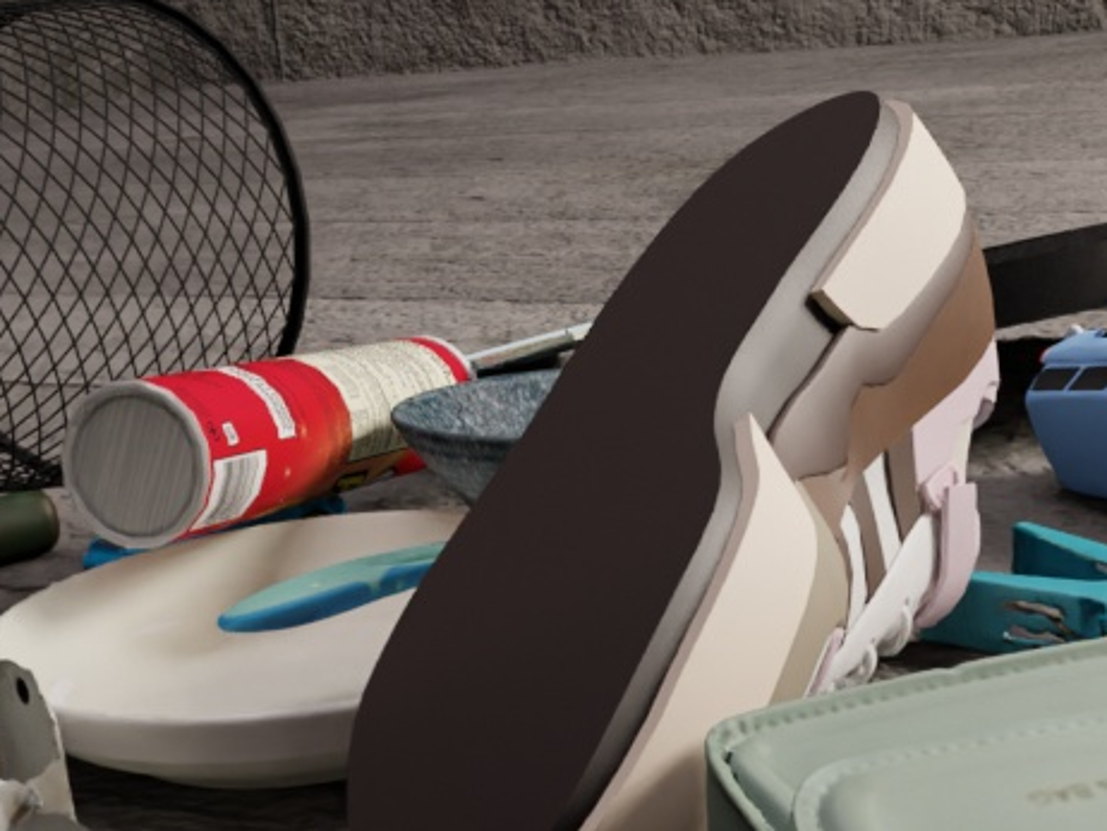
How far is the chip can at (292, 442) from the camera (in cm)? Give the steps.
Opposite edges: (64, 443), (473, 374)
Physical size parallel to the image plane ≈ 14.0 cm
Apparent size = √((473 - 64)² + (443 - 374)²) = 415 px
Focal length ≈ 2200 px
Distance = focal length · physical size / apparent size = 2200 · 14.0 / 415 = 74.2 cm
